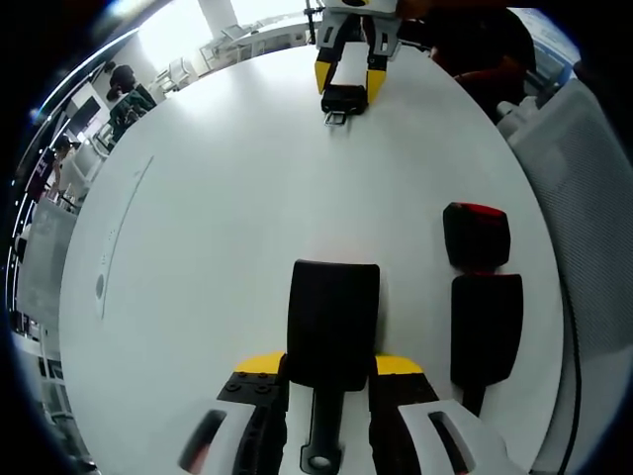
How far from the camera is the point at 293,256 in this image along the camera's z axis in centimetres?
15.4

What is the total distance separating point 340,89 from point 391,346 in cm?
26.3

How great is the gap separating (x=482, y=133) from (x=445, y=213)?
0.175 meters

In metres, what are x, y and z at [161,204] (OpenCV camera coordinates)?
(-0.207, -0.061, 0.197)

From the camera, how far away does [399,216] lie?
0.509 feet

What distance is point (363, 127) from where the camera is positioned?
194 millimetres

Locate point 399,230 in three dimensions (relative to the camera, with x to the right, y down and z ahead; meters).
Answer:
(0.054, -0.017, 0.151)

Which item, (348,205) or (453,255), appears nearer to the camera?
(453,255)

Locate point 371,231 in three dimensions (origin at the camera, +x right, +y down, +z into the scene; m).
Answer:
(0.033, -0.016, 0.154)

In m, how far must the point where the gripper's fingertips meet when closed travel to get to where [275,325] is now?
0.047

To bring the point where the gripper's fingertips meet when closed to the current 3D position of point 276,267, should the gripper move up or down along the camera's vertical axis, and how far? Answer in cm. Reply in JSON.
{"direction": "up", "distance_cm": 4.8}

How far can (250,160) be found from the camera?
0.194 m

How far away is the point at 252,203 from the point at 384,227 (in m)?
0.114

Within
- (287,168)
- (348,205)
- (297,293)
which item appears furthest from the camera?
(287,168)

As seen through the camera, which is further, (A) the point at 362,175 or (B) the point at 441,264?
(A) the point at 362,175

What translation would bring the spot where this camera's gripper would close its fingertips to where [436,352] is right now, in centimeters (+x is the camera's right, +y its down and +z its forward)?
(7.2, 1.0, 0.3)

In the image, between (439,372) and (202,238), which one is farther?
(202,238)

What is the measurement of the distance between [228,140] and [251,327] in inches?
8.72

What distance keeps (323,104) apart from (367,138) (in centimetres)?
6.8

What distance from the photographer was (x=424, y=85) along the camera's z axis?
22.6 centimetres

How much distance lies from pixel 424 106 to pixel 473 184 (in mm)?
135

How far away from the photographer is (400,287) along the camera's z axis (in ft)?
0.451

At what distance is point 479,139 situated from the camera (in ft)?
0.585

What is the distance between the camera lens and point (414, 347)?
0.123 metres

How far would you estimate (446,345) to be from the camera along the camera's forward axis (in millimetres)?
119

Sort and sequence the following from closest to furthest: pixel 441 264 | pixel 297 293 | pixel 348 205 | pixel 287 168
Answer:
pixel 297 293, pixel 441 264, pixel 348 205, pixel 287 168

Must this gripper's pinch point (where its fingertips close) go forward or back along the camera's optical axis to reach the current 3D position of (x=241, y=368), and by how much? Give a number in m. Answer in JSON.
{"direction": "back", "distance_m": 0.036}
